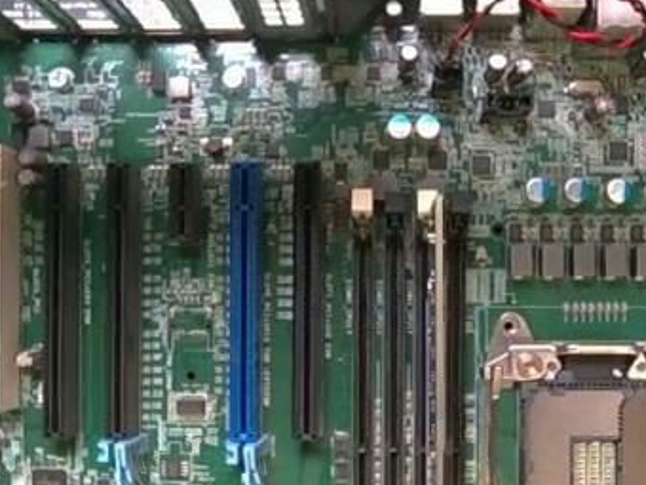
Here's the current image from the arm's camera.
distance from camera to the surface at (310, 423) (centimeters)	24.2
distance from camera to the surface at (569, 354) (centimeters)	24.1
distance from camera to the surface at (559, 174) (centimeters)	24.9
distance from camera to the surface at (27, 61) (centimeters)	26.5
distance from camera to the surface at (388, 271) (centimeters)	24.8
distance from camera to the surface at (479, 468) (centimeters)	24.1
